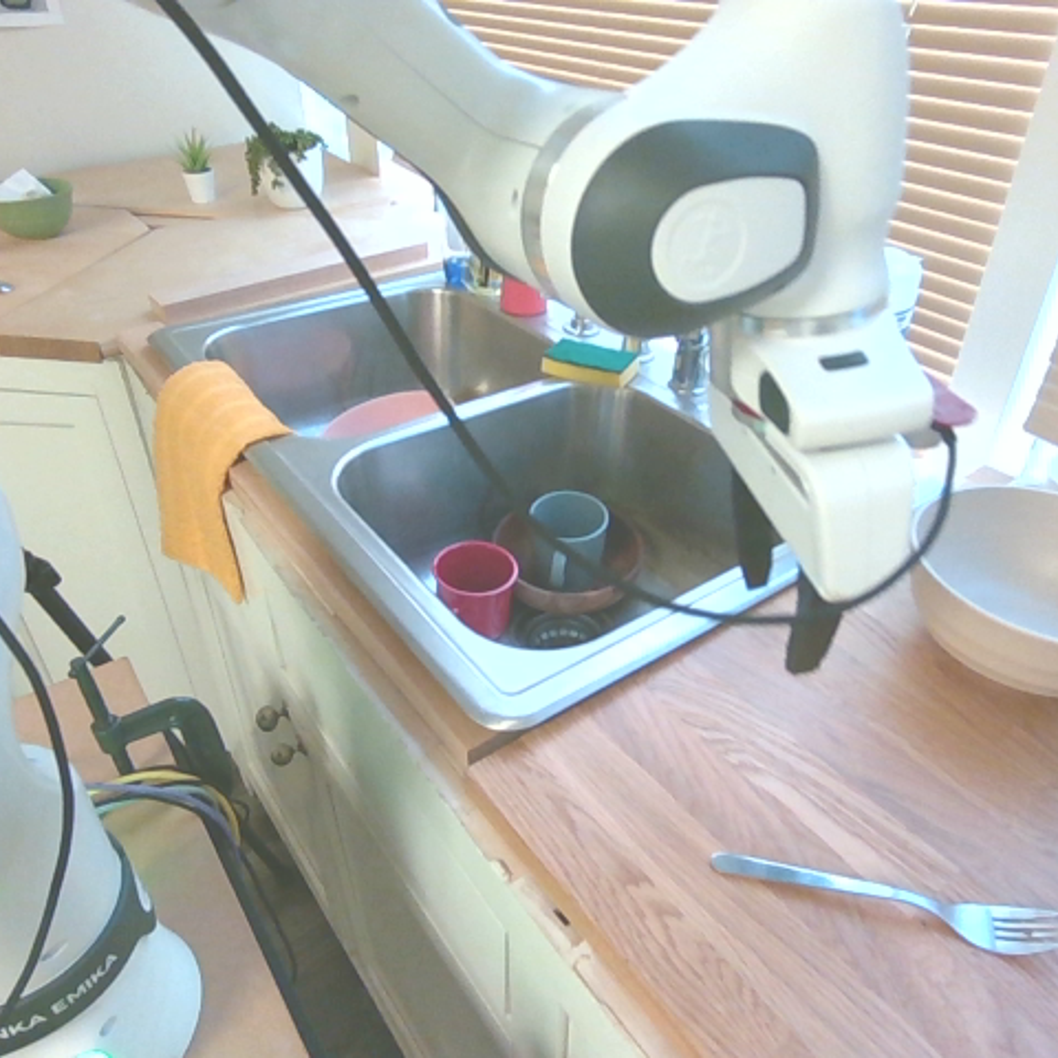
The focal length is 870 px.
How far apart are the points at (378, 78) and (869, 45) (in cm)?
19.5
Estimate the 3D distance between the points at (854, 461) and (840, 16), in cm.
17.1
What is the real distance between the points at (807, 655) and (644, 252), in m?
0.263
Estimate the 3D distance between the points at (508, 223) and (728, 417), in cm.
20.6
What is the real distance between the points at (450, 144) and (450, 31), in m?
0.044
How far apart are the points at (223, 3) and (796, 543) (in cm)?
33.0
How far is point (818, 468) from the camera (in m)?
0.374
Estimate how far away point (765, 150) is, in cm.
31.5
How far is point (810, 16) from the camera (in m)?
0.323
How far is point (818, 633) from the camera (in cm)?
47.0
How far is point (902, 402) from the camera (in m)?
0.363
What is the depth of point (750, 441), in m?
0.483
